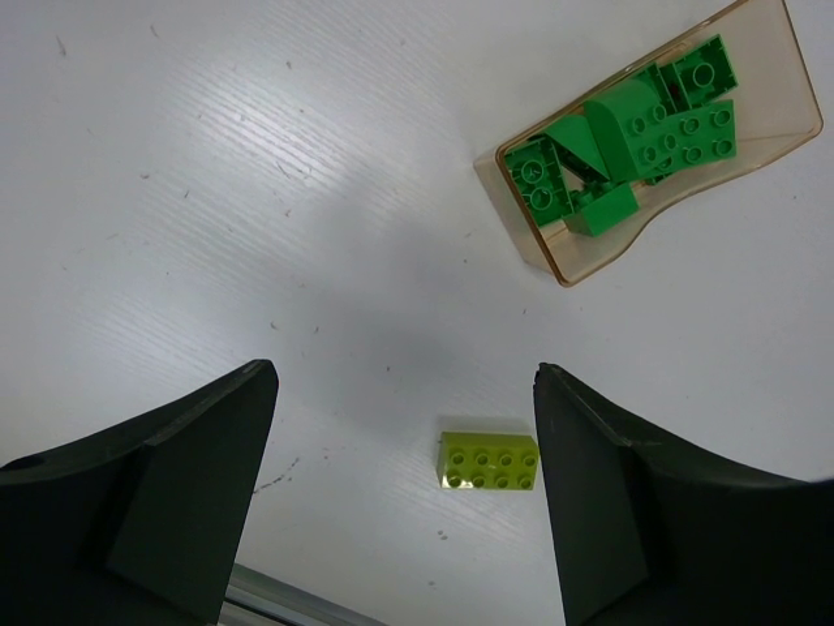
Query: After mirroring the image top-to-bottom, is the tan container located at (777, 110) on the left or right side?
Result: right
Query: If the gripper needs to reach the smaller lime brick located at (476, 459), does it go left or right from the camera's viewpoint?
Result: right
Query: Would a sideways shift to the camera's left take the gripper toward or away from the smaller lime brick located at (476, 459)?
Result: away from
